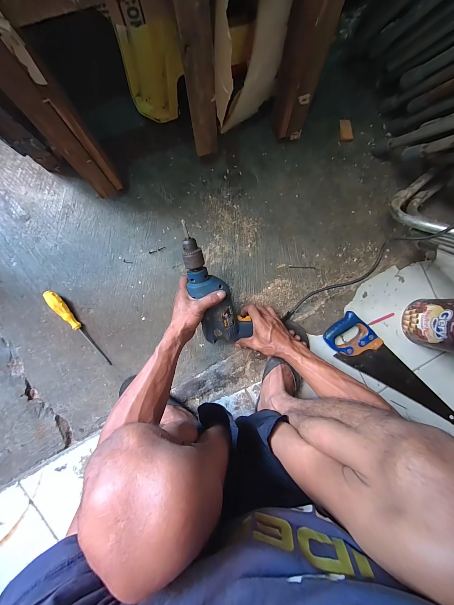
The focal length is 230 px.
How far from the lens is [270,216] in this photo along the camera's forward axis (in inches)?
23.42

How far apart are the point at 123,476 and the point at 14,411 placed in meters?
0.592

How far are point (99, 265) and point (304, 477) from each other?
0.590 m

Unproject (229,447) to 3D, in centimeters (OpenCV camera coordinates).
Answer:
(0.4, 23.1, 36.3)

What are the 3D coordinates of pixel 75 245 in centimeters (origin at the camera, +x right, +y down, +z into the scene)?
(-36.9, -14.0, 55.6)

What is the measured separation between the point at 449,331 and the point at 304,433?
44.5 cm

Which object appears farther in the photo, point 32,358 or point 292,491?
point 32,358

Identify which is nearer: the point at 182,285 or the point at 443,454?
the point at 443,454

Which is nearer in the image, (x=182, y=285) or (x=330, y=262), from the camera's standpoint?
(x=182, y=285)

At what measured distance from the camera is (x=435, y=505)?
170 mm

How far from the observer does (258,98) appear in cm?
50.5

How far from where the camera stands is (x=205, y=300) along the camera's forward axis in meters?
0.465

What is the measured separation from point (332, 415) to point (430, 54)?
0.714m

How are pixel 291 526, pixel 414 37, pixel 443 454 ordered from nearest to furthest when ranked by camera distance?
pixel 443 454 → pixel 291 526 → pixel 414 37

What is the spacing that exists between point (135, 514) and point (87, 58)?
0.783m

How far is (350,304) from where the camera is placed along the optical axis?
62.0 centimetres

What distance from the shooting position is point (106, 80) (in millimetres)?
523

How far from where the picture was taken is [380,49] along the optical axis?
1.545ft

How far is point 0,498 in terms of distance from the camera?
1.807 ft

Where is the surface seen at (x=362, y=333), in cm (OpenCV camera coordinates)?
(35.9, 8.1, 60.6)

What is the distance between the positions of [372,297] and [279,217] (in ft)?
1.101

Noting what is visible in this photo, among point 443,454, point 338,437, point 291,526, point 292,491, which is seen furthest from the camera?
point 292,491

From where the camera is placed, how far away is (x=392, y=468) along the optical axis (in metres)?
0.202
